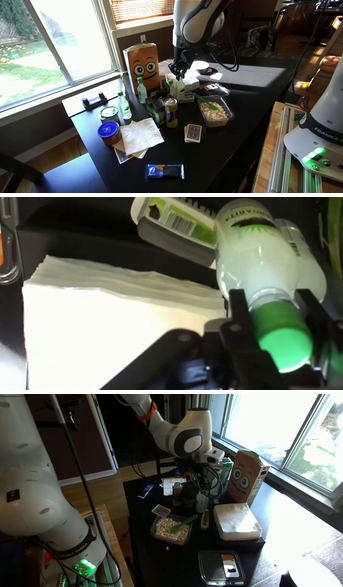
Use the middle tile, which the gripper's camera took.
1. The divided carton located at (339, 218) to the spot at pixel (207, 339), how far? Give it in inches.
7.1 inches
2. Checking: how far is the spot at pixel (207, 329) from my camera right now? Give it in inches.
5.4 inches
3. What's the difference between how far the spot at pixel (146, 271) is and how far the divided carton located at (339, 218) is from the camera? Give it in inches.
3.4 inches
